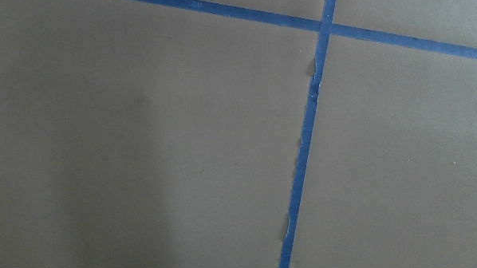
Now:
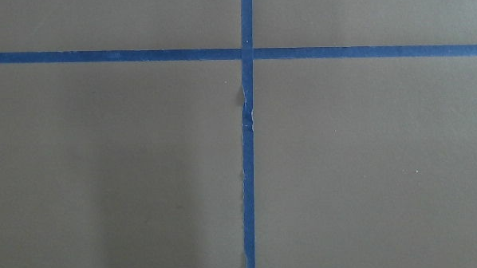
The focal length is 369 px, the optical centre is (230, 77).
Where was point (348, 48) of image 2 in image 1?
[418, 39]
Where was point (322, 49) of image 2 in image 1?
[395, 36]
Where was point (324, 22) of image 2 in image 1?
[401, 11]
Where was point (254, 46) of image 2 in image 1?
[333, 21]
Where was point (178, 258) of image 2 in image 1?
[225, 212]
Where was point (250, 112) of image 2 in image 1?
[317, 84]
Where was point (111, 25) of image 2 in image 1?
out of view
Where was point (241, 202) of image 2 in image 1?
[294, 167]
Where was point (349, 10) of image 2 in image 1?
[426, 4]
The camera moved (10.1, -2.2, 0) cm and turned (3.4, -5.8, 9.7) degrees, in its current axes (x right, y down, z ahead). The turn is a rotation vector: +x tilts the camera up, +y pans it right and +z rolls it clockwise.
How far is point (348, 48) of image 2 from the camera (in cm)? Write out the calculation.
Match in image 1: (418, 39)
Lens distortion: small
Corrected for the turn = (418, 39) rotated by (-3.4, 5.8, -9.7) degrees = (458, 23)
Shift in x = 458 − 348 = 110 px
Pixels from centre = 458 − 230 = 228 px
Depth = (focal length × move right − pixels from centre × move ahead) ÷ shift = (369 × 10.1 − 228 × 0) ÷ 110 = (3726.9 − 0) ÷ 110 = 3726.9 ÷ 110 = 33.9 cm
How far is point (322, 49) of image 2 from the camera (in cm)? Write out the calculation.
Match in image 1: (395, 36)
Lens distortion: small
Corrected for the turn = (395, 36) rotated by (-3.4, 5.8, -9.7) degrees = (432, 25)
Shift in x = 432 − 322 = 110 px
Pixels from centre = 432 − 230 = 202 px
Depth = (focal length × move right − pixels from centre × move ahead) ÷ shift = (369 × 10.1 − 202 × 0) ÷ 110 = (3726.9 − 0) ÷ 110 = 3726.9 ÷ 110 = 33.9 cm
